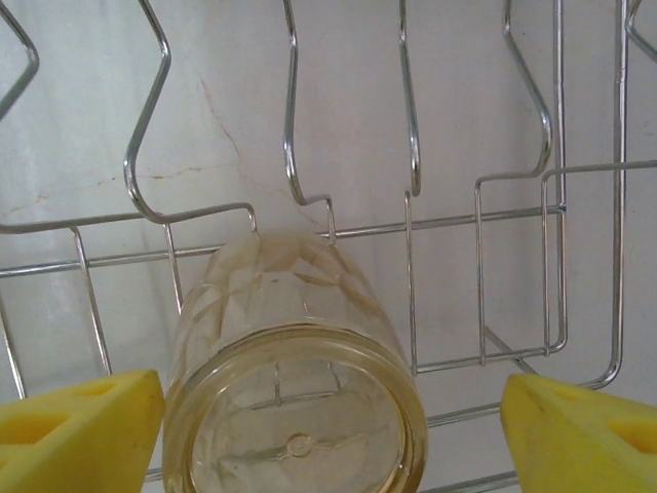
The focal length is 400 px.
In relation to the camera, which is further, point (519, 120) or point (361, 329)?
point (519, 120)

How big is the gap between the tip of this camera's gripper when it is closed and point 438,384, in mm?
125

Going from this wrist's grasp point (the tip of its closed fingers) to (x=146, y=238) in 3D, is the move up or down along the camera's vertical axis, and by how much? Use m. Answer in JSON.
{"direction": "up", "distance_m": 0.037}

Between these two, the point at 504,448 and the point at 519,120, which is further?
the point at 504,448

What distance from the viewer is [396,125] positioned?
7.07 inches

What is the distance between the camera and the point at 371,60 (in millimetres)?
174

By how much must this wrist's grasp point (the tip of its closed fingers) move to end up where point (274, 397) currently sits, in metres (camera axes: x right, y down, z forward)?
(-0.012, -0.003, -0.012)

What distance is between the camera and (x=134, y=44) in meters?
0.160

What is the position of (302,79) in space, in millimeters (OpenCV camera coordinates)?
(-10, -71, 171)

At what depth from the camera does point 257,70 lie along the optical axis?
6.60 inches

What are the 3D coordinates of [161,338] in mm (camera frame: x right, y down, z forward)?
(-73, 41, 178)

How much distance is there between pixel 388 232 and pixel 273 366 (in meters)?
0.116

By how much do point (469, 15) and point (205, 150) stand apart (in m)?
0.130

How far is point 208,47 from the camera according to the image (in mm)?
164

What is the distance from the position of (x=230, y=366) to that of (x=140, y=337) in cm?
12.0

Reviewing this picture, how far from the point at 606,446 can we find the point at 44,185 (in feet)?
0.640

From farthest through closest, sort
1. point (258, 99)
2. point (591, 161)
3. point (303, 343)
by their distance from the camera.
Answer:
point (591, 161) > point (258, 99) > point (303, 343)

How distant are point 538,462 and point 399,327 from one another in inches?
4.51

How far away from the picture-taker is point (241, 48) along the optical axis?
0.544ft

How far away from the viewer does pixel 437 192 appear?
186 millimetres

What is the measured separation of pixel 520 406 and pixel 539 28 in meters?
0.175

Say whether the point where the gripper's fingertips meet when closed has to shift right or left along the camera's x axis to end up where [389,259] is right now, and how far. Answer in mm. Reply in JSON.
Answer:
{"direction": "right", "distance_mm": 28}

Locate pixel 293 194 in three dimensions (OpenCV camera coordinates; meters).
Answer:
(-0.015, -0.023, 0.177)

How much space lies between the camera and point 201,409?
7.7cm

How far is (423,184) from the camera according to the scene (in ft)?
0.607

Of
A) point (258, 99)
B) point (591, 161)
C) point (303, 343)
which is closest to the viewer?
point (303, 343)

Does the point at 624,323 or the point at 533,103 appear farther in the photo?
the point at 624,323
